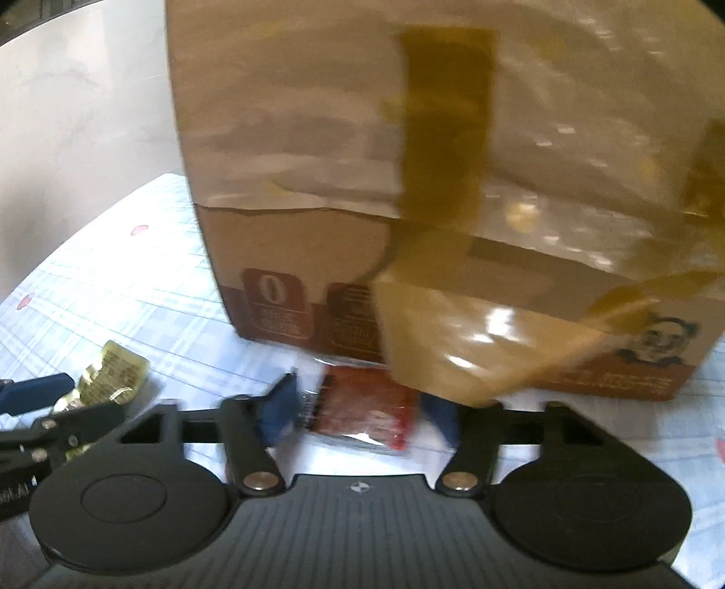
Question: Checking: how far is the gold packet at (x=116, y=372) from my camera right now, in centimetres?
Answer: 15.8 centimetres

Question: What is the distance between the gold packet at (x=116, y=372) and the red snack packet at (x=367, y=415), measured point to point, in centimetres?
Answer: 14.7 centimetres

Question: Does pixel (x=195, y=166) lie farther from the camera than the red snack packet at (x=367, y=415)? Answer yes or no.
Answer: No

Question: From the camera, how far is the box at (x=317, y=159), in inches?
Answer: 4.2 inches

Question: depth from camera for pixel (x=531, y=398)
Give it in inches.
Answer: 6.1 inches

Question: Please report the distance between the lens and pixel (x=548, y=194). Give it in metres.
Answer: 0.090 metres

